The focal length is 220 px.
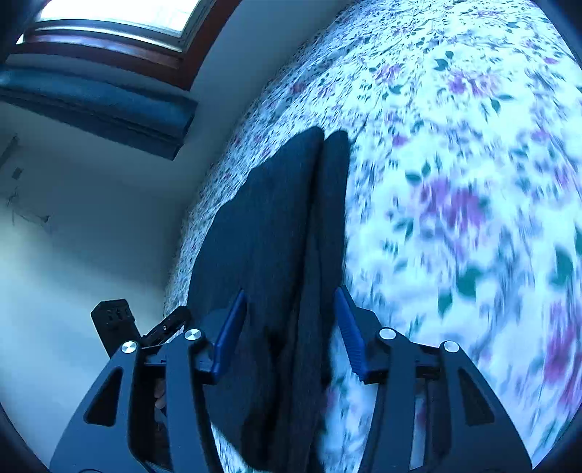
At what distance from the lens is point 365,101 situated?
0.18 meters

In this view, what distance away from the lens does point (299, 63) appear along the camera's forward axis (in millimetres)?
422

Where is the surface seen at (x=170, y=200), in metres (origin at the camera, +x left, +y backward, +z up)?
(0.728, -1.214, 0.217)

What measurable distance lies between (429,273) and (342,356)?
6.7 cm

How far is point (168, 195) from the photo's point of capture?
1.17m

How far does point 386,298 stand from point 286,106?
15.42 inches

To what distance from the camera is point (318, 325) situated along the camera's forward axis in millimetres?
125

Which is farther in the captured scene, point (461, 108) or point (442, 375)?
point (461, 108)

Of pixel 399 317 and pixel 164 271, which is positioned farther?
pixel 164 271

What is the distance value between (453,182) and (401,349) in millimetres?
87

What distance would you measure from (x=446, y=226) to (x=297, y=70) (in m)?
0.48

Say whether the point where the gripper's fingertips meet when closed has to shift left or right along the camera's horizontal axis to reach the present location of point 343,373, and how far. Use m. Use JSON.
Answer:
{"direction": "right", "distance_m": 0.029}

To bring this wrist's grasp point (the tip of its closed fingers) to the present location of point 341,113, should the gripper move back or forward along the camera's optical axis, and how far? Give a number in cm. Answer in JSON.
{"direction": "forward", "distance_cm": 7.6}

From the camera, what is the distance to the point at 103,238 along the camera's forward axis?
976mm

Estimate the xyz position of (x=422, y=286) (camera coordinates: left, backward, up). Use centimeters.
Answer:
(-6.3, -9.2, -2.4)

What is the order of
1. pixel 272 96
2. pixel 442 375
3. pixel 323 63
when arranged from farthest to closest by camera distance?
1. pixel 272 96
2. pixel 323 63
3. pixel 442 375

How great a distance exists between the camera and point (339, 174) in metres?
0.17

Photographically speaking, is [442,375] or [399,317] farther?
[399,317]

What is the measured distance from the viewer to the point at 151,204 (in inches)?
46.52

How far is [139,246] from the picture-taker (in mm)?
1111

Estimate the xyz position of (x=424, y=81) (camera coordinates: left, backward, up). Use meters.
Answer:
(-0.108, -0.122, 0.124)

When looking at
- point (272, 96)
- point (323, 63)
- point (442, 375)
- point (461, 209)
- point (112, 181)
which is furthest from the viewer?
point (112, 181)

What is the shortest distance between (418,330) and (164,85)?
3.126 feet

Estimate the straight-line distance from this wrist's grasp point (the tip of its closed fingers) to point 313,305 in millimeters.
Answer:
15

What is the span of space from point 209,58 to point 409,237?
801 mm

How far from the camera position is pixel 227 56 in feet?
1.76

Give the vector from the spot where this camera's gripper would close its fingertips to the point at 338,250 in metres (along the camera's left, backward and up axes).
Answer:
(-0.031, -0.015, 0.027)
